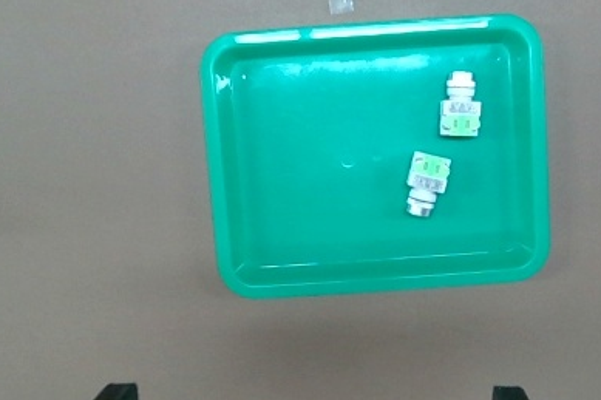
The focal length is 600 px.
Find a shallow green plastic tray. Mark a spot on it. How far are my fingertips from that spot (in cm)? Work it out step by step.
Where the fingertips would meet: at (317, 399), depth ≈ 16.4 cm
Shallow green plastic tray: at (317, 113), depth ≈ 61.1 cm
Forward = object depth − fingertip depth = 61.1 − 16.4 = 44.7 cm
Right of the fingertips ≈ -2.8 cm
Down from the fingertips ≈ -12.3 cm
Total distance = √(forward² + right² + down²) = √(44.7² + (-2.8)² + (-12.3)²) = 46.4 cm
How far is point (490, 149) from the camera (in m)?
0.62
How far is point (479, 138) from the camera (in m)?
0.61
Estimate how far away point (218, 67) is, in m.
0.58
